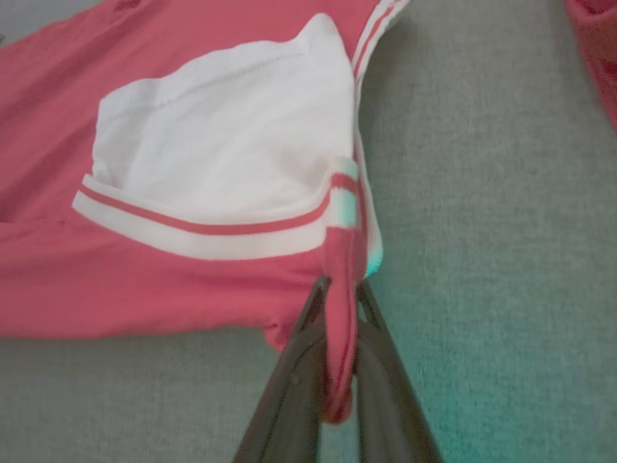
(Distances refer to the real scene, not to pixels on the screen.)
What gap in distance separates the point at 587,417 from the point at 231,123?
0.603 ft

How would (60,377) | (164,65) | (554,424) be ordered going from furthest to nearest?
(164,65) → (60,377) → (554,424)

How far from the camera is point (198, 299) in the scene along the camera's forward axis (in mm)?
136

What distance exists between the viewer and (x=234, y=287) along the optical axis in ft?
0.434

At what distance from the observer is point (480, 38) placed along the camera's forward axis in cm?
14.9

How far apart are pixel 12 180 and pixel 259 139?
0.545ft

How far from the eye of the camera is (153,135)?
6.60 inches

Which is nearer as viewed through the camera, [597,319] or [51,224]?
[597,319]

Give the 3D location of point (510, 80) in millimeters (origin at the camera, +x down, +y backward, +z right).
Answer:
(-67, -137, 90)

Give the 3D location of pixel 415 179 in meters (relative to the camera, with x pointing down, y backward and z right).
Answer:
(-0.022, -0.133, 0.046)

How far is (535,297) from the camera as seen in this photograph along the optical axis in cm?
10.6

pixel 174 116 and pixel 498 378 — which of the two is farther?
pixel 174 116

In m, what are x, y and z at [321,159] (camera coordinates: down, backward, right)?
(-0.029, -0.129, 0.005)

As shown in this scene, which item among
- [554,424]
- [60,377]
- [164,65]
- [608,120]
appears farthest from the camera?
[164,65]

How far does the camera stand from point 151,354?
0.141 m

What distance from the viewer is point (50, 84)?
23.1cm

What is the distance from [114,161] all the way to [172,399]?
11.7cm

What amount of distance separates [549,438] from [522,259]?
6.2 centimetres

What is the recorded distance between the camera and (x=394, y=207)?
0.433 feet

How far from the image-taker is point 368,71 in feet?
0.520

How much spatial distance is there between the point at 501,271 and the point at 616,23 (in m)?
0.091

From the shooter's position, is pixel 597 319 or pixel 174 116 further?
pixel 174 116

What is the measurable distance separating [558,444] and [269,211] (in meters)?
0.132
